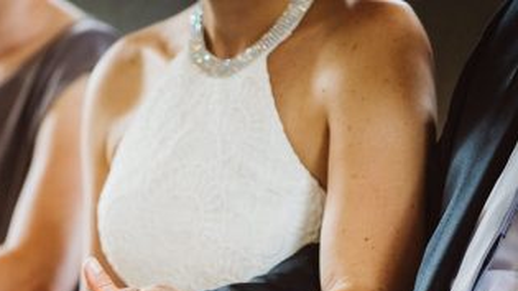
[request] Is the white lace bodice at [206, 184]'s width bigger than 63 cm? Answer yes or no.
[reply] no
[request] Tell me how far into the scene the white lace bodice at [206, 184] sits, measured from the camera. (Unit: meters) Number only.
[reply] 2.348
